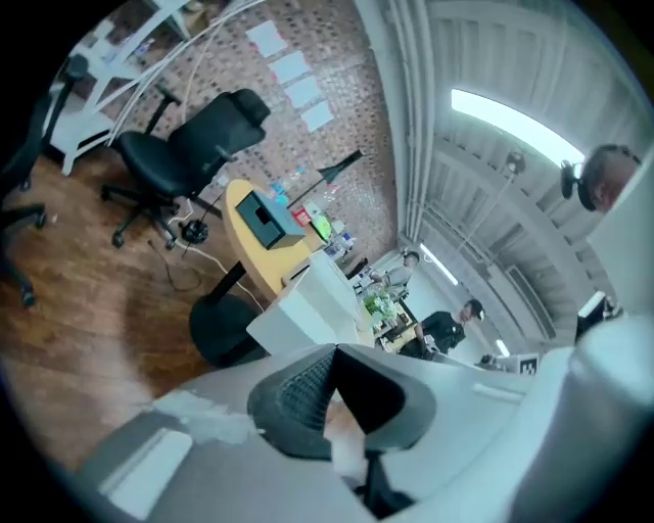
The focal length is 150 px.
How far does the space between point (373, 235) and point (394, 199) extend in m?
0.945

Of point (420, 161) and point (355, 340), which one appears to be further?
point (420, 161)

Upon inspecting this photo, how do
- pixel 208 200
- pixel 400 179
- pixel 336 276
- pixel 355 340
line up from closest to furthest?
1. pixel 355 340
2. pixel 336 276
3. pixel 208 200
4. pixel 400 179

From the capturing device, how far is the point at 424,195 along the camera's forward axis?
7.614 feet

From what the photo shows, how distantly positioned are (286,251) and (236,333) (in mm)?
848

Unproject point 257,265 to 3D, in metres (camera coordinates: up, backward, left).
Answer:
(-0.004, -0.286, 0.147)

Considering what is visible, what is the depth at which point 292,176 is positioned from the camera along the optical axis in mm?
666

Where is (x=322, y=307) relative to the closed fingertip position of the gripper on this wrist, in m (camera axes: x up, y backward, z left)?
(-0.045, -0.218, 0.028)

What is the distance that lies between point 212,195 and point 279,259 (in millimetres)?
1621

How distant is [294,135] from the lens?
1274 mm

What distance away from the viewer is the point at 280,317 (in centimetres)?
16.5

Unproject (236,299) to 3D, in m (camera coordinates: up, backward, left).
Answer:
(-0.295, -1.102, 0.760)

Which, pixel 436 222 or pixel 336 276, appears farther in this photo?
pixel 436 222

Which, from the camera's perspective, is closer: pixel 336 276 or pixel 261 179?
pixel 336 276

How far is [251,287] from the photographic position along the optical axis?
4.545 feet

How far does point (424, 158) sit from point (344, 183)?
1261 mm

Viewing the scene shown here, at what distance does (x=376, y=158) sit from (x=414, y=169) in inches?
26.84

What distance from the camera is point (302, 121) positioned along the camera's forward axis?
1.186 m

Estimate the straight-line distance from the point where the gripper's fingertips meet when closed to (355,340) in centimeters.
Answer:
22.4

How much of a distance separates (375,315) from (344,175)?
1.976 m

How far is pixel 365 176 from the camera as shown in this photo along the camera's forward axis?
209.6cm

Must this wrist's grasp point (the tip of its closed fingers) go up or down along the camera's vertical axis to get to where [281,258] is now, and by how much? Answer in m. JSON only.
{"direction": "up", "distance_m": 0.065}

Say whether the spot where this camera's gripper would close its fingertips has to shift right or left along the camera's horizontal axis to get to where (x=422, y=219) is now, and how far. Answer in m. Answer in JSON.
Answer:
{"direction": "right", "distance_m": 1.879}

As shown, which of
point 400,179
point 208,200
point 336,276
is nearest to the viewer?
point 336,276

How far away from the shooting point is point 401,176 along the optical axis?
7.657ft

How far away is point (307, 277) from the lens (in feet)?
1.037

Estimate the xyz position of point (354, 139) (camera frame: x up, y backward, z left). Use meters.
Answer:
(1.511, -1.572, -0.275)
